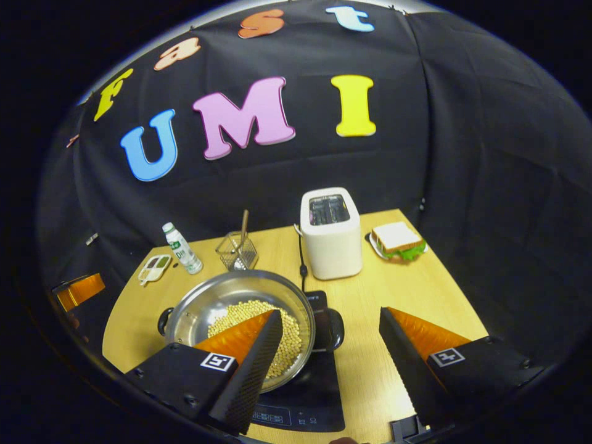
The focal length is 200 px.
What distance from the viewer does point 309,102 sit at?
1.848ft

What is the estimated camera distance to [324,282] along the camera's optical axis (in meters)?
0.44

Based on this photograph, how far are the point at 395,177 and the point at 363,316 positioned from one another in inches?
24.92

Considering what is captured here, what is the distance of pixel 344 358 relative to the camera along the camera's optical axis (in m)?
0.25

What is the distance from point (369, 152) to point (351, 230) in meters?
0.47

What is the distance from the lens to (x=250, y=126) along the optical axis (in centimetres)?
61.0

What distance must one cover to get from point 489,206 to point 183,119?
53.66 inches

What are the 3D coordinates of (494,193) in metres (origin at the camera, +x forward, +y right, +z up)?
(0.532, 0.869, 0.157)

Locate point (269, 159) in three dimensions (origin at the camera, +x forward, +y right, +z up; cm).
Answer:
(67.6, -10.2, 25.4)

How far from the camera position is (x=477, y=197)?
2.101 ft

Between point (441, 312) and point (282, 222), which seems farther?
point (282, 222)

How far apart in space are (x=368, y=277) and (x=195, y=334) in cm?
41.8

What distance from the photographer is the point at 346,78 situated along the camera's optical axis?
0.50 metres

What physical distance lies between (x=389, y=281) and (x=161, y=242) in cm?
92.6

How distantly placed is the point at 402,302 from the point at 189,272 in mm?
619

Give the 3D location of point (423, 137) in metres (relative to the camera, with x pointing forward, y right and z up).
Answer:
(0.620, 0.507, 0.407)

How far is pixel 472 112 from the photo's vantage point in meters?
0.49

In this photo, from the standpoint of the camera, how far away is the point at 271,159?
0.68m

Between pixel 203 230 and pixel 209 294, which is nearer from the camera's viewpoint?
pixel 209 294

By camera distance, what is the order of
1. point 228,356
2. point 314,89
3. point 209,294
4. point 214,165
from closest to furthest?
point 228,356 → point 209,294 → point 314,89 → point 214,165

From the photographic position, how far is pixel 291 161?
68.1 cm

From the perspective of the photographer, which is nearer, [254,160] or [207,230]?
[254,160]

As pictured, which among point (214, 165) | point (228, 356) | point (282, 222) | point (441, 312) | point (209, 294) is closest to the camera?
point (228, 356)
